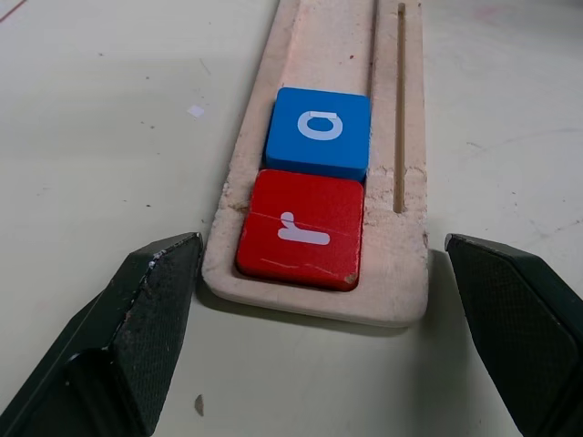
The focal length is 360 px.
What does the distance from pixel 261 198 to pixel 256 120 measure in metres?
0.036

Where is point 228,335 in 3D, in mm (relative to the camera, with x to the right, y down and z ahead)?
(-18, 32, 95)

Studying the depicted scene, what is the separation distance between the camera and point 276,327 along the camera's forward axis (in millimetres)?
97

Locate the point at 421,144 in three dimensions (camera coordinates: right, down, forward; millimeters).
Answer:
(41, -24, 118)

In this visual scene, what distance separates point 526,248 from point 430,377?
0.052 metres

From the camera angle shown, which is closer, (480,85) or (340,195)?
(340,195)

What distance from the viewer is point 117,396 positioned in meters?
0.060

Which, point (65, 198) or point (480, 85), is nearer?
point (65, 198)

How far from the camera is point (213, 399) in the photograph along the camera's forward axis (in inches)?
3.44

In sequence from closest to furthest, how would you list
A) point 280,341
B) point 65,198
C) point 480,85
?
point 280,341
point 65,198
point 480,85

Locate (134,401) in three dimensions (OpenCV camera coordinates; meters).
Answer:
(-0.029, 0.033, 0.063)

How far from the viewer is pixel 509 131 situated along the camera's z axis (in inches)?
5.40

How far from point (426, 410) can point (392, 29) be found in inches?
5.48

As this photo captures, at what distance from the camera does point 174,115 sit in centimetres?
13.9

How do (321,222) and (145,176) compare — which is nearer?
(321,222)

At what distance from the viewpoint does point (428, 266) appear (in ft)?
0.350

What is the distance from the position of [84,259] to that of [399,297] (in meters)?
0.092

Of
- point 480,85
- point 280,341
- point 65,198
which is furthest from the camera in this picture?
point 480,85

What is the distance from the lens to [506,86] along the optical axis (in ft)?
0.493

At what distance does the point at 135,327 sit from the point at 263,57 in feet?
0.374

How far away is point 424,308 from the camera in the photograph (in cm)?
9.1

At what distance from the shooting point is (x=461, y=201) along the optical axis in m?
0.121

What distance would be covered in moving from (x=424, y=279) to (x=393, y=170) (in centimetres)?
3.6
